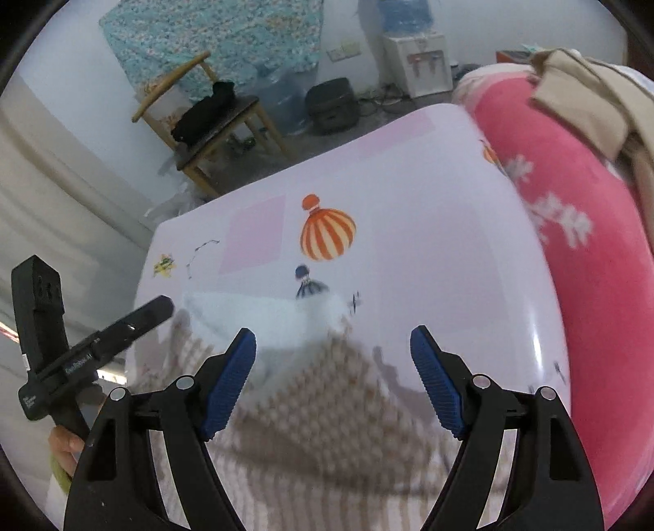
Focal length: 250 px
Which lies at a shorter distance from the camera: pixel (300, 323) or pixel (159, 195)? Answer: Pixel (300, 323)
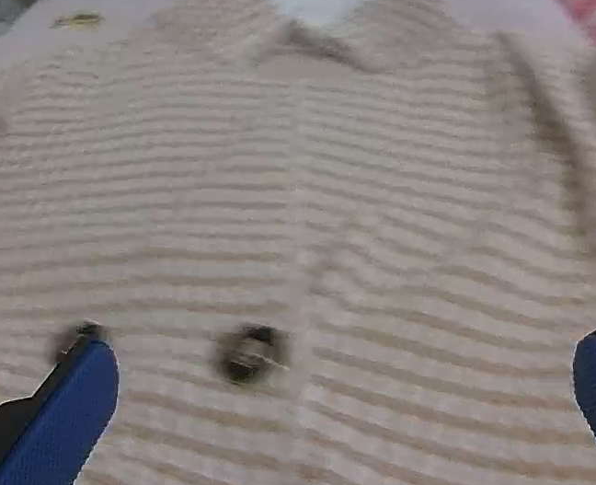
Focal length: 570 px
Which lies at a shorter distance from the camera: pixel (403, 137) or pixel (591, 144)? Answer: Pixel (591, 144)
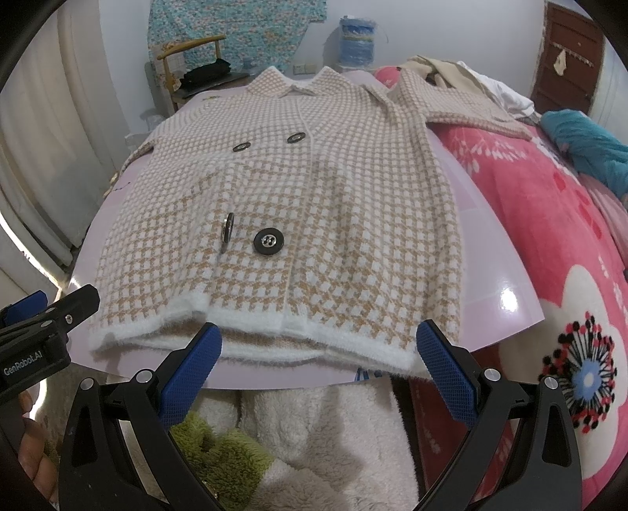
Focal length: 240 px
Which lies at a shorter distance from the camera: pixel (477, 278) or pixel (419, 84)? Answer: Pixel (477, 278)
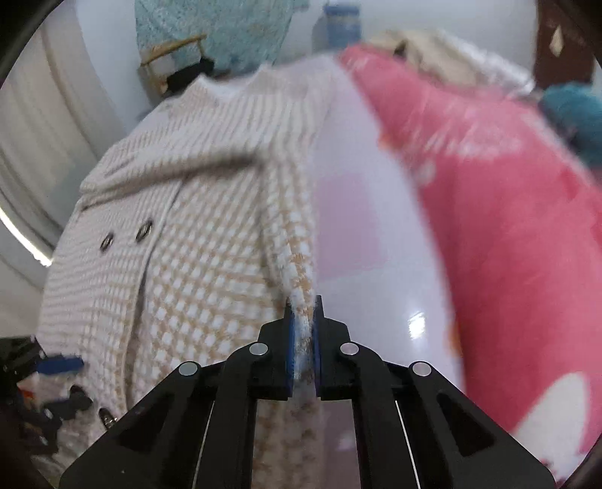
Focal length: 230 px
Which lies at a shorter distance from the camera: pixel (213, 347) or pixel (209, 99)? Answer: Pixel (213, 347)
